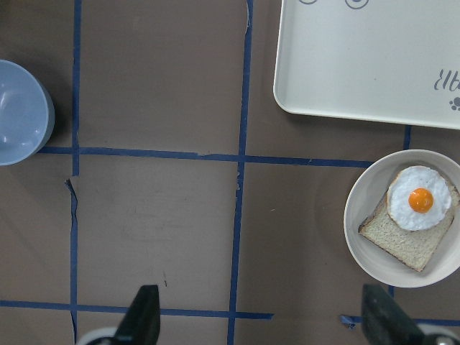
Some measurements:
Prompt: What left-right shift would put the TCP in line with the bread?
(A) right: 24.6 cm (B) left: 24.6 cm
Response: (A)

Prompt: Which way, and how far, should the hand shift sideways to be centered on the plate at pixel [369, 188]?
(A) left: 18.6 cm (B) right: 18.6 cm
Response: (B)

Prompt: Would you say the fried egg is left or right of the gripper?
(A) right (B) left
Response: (A)

